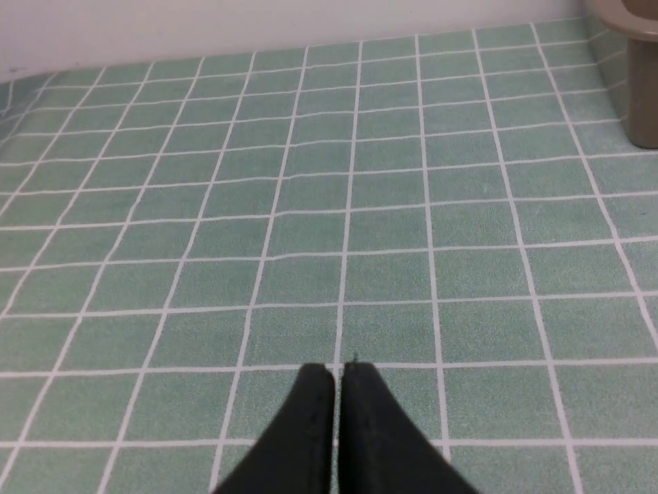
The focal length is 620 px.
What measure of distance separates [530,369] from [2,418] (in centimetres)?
24.5

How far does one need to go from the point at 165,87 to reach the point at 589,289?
38.4 centimetres

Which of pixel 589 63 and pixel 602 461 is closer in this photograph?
pixel 602 461

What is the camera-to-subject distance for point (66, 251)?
38.0 centimetres

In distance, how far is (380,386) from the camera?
0.10 metres

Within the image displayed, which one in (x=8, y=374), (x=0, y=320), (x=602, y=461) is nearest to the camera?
(x=602, y=461)

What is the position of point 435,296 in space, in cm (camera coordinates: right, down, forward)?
(5.4, 2.5, 31.4)

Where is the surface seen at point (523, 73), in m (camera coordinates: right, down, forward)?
(0.147, -0.132, 0.473)

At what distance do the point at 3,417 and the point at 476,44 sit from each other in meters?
0.43

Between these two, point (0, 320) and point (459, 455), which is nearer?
point (459, 455)

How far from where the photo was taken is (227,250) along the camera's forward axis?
14.27 inches

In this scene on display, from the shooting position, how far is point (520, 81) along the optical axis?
18.25 inches

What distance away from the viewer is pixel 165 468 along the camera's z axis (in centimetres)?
26.1

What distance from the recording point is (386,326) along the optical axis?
0.30 metres

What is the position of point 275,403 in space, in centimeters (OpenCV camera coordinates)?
(-2.4, 7.1, 27.8)

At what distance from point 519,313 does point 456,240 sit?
61 mm

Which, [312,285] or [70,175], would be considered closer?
[312,285]

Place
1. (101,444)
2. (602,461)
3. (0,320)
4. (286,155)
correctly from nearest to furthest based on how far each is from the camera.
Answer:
(602,461), (101,444), (0,320), (286,155)

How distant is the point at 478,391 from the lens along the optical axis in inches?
10.64

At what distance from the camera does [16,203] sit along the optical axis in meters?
0.43

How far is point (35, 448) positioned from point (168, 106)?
308 mm

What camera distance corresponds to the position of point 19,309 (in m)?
0.34

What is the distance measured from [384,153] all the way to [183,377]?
205mm
